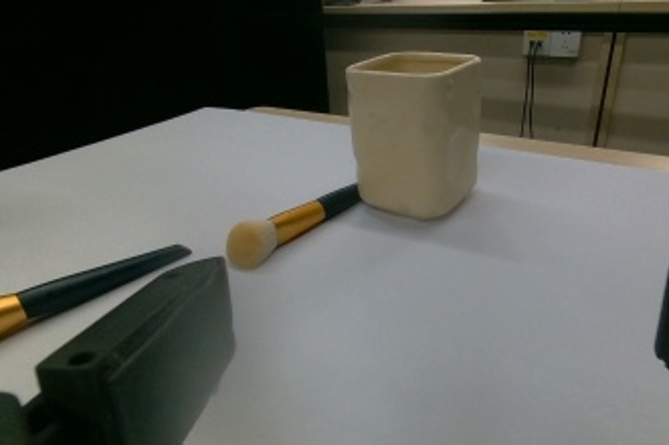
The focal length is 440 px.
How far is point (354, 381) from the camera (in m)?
0.208
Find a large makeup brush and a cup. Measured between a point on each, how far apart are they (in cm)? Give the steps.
Large makeup brush: pixel (257, 237), depth ≈ 28.9 cm
Cup: pixel (415, 90), depth ≈ 28.1 cm
Gap in the image plane ≈ 14.0 cm
Depth gap = 28.9 - 28.1 = 0.8 cm
Straight-line distance = √(gap in the image plane² + depth gap²) = √(14.0² + 0.8²) = 14.0 cm
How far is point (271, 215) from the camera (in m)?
0.360
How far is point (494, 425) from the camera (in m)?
0.183
